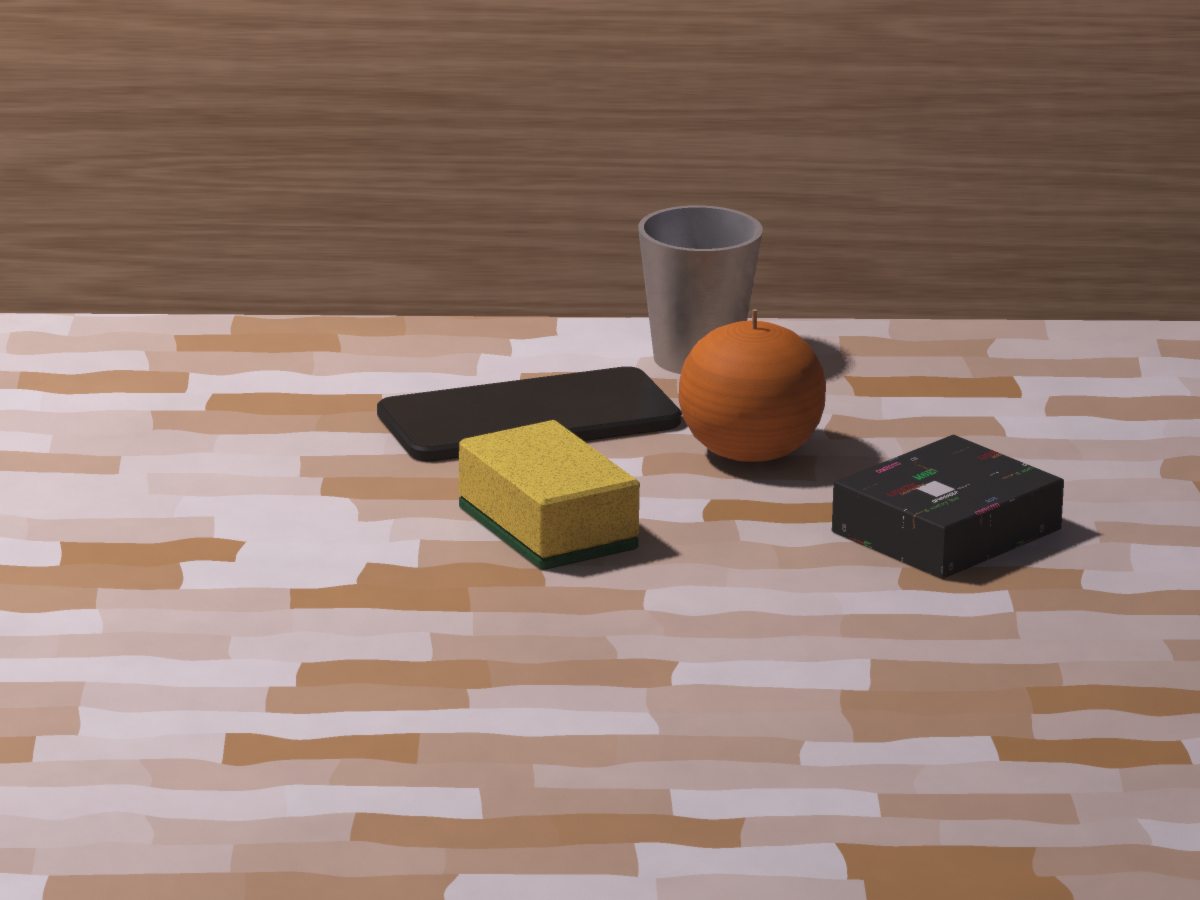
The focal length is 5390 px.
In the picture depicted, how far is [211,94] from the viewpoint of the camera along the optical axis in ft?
10.546

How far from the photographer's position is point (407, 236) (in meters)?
3.254

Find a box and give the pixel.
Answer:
(947, 506)

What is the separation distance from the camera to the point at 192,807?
2414 millimetres

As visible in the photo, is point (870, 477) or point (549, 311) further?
point (549, 311)

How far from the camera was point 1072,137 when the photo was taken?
3239 mm

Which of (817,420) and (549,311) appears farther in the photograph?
(549,311)

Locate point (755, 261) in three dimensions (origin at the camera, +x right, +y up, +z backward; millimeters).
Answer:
(83, 100, -2863)

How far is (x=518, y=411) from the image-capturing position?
2807mm

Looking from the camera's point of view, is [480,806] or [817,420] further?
[817,420]

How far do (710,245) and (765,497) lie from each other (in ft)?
0.705

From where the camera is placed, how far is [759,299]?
3276 mm

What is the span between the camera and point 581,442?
8.856 feet

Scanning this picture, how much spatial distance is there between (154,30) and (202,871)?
3.110 feet

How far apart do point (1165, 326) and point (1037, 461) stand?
20.3cm

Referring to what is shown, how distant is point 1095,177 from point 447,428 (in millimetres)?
617

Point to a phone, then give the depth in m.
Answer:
(526, 404), 2.816 m

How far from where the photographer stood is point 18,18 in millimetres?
3192

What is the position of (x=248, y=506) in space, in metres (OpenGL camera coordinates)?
(-0.177, -0.028, -2.712)
